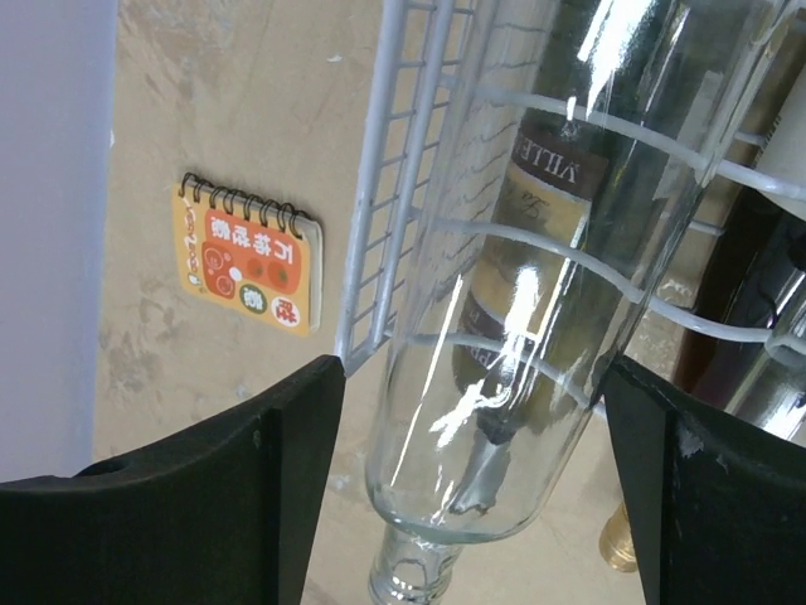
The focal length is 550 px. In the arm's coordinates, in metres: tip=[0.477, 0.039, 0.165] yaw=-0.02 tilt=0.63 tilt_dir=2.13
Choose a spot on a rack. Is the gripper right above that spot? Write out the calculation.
Rack: pixel (411, 138)
Going straight down, the gripper lands at: (472, 367)
Error right in the image ≈ -0.022 m
Error up in the image ≈ 0.059 m
Image right, in the arm's axes = (cos(yaw), sin(yaw)) = (cos(-0.02), sin(-0.02)) = (1.000, -0.020)
Image up, in the arm's axes = (-sin(yaw), cos(yaw)) = (0.020, 1.000)
Move = error right × image right + error up × image up = -0.022 × (1.000, -0.020) + 0.059 × (0.020, 1.000) = (-0.021, 0.059) m
Target = tip + move = (0.477, 0.039) + (-0.021, 0.059) = (0.456, 0.098) m
Distance to move = √((-0.021)² + 0.059²) = 0.063 m
Lined up (within 0.02 m)? 0.063 ≥ 0.02, so no
